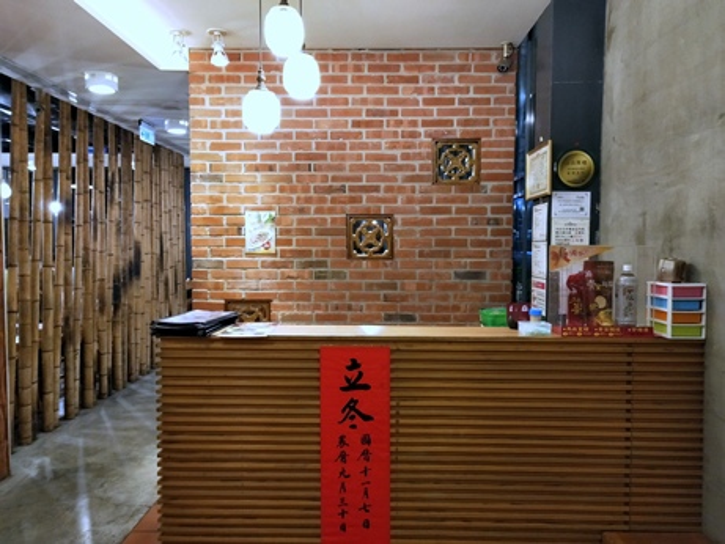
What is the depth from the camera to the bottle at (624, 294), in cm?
220.7
